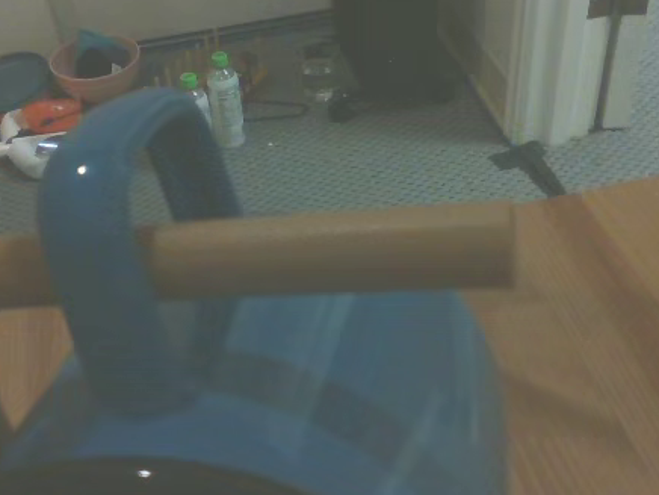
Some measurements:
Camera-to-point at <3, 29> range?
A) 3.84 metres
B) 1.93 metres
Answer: B
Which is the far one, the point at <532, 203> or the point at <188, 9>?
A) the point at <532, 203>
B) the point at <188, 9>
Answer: B
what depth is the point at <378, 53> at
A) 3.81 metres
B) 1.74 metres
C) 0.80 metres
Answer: B
